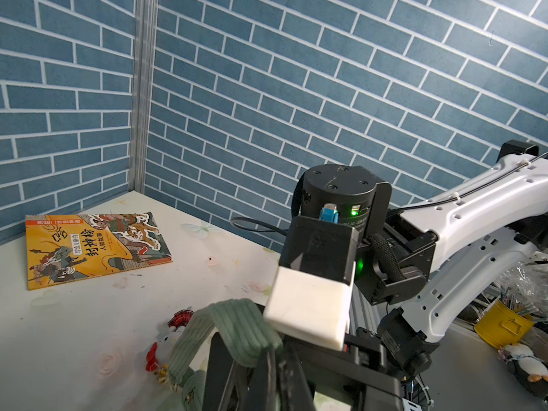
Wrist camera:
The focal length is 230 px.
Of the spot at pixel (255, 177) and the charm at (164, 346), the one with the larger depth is the spot at pixel (255, 177).
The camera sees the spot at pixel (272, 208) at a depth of 70.9cm.
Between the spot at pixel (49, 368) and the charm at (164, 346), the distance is 13.6cm.
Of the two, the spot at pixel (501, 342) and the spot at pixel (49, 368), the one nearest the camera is the spot at pixel (49, 368).
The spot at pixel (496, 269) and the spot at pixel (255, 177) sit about 55.0cm from each other.
